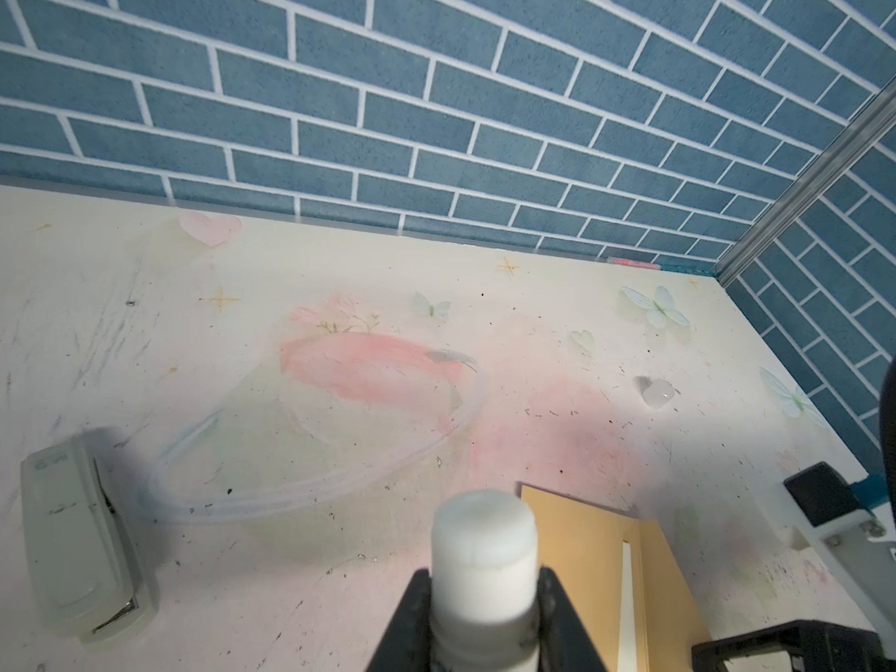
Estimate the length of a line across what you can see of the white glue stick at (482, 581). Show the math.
Actual size ≈ 2.2 cm
Edge pixels: (432, 581), (537, 581)
Size in the image = 537 − 432 = 105 px
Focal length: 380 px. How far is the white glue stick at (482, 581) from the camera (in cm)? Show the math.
Distance = focal length × actual size / size in the image = 380 × 2.2 / 105 = 8.0 cm
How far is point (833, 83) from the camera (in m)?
0.500
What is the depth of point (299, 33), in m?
0.333
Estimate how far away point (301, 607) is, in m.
0.235
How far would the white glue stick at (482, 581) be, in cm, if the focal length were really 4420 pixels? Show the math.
Distance = focal length × actual size / size in the image = 4420 × 2.2 / 105 = 92.6 cm
